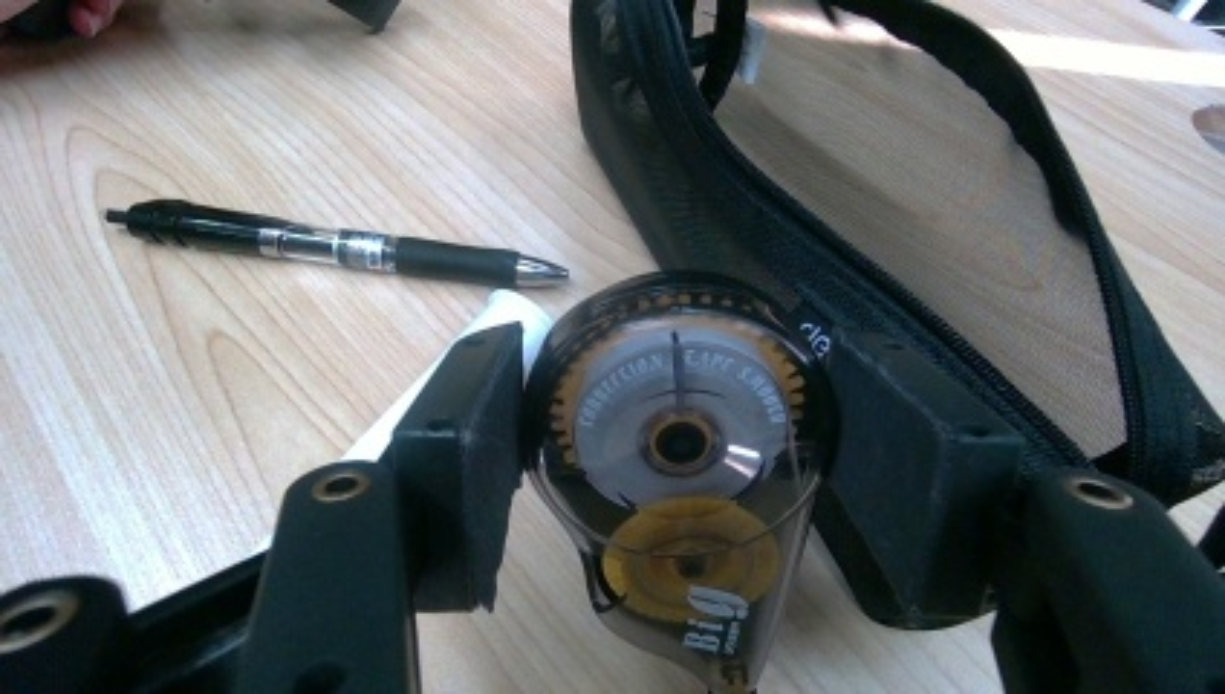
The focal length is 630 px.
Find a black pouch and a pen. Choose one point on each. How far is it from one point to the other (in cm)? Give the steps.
Black pouch: at (954, 290), depth ~ 21.7 cm
Pen: at (171, 224), depth ~ 19.6 cm
Offset across the image ~ 25.8 cm
Depth offset = 21.7 - 19.6 = 2.1 cm
Distance = sqrt(offset across the image**2 + depth offset**2) = sqrt(25.8**2 + 2.1**2) = 25.9 cm
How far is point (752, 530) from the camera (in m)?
0.087
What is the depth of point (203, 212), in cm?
19.9
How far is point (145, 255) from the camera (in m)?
0.199
